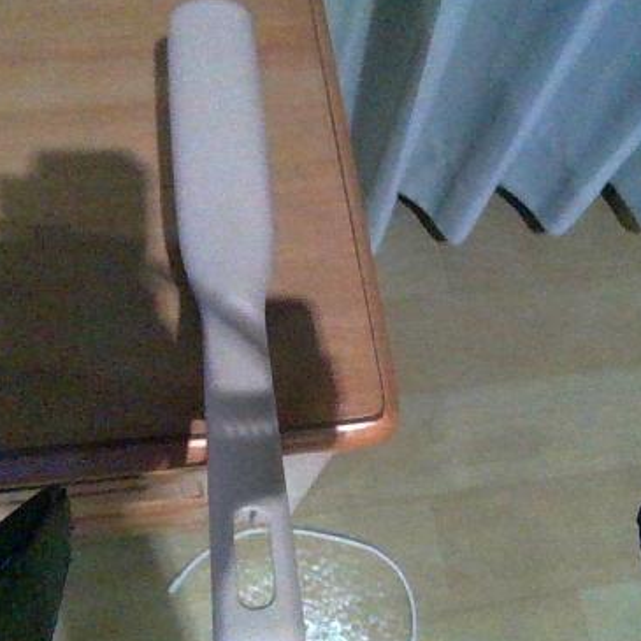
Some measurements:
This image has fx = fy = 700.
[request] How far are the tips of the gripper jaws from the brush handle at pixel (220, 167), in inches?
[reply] 8.6 in
